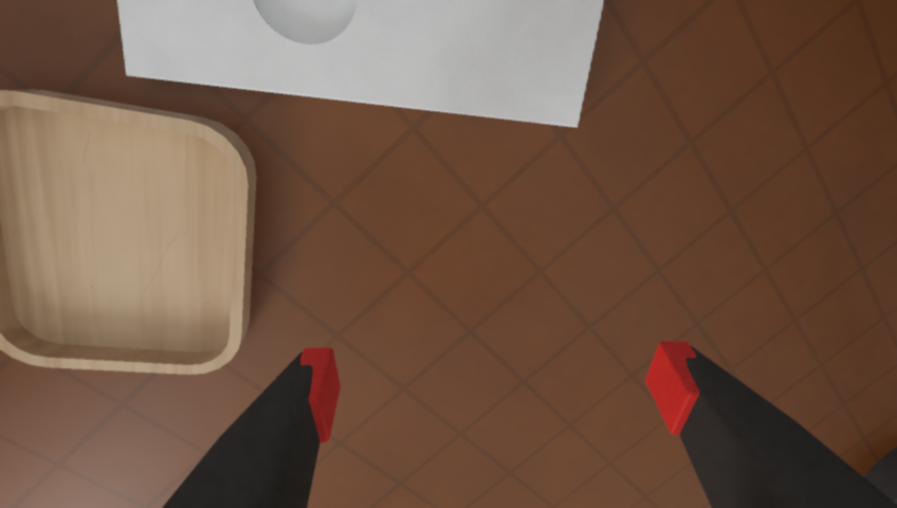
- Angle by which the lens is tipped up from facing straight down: 23°
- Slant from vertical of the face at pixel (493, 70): 90°
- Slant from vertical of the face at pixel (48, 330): 90°
